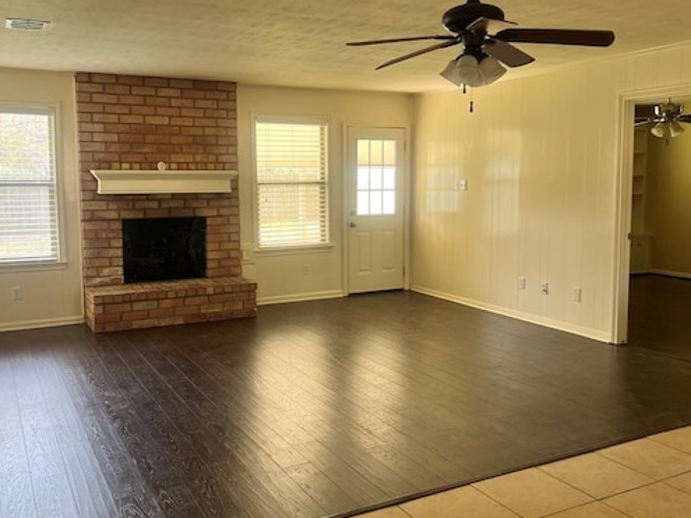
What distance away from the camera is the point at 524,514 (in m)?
2.66

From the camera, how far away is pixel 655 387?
13.9ft

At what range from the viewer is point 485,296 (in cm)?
675

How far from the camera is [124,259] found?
6.24 m

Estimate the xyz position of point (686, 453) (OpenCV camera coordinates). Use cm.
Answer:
(168, 96, 325)

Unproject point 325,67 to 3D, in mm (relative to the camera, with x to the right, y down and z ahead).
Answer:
(-169, -1650, 5527)

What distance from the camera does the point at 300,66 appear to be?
5.46 meters

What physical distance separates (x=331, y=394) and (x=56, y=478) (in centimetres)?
168

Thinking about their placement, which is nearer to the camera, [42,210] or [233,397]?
[233,397]

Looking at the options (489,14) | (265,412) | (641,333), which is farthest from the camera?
(641,333)

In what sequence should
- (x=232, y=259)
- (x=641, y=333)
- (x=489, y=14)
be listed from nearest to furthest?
(x=489, y=14) < (x=641, y=333) < (x=232, y=259)

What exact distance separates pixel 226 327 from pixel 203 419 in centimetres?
231

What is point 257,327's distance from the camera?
596 cm

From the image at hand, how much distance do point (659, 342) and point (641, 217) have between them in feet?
13.1

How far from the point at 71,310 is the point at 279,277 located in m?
2.14

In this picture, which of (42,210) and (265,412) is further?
(42,210)

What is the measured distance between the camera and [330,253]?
7359mm

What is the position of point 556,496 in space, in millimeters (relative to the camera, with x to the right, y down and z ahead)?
(901, 1014, 2810)

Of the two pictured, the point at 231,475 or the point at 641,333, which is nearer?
the point at 231,475

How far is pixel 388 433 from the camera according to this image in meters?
3.47

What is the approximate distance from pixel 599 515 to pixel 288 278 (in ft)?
15.9

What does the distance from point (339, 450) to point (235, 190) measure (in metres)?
4.01

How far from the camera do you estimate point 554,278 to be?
5875 mm
